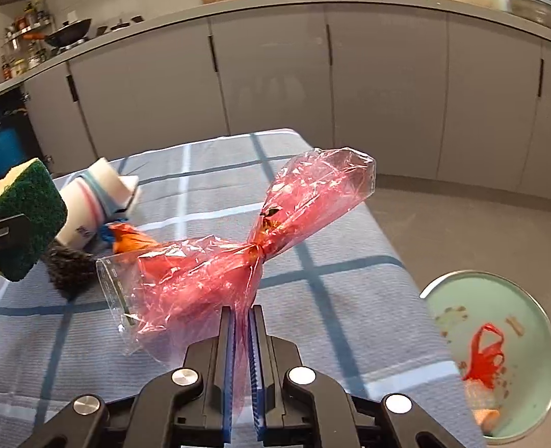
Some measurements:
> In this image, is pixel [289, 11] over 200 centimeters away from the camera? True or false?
false
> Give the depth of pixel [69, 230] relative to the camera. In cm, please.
The depth is 25.1 centimeters.
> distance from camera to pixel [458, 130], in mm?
About 997 millimeters.
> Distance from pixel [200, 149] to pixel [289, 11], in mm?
They're about 779 millimeters apart.
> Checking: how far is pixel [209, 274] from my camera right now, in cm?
Roughly 12.2 centimeters.
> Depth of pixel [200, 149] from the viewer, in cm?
About 46.0 centimeters.
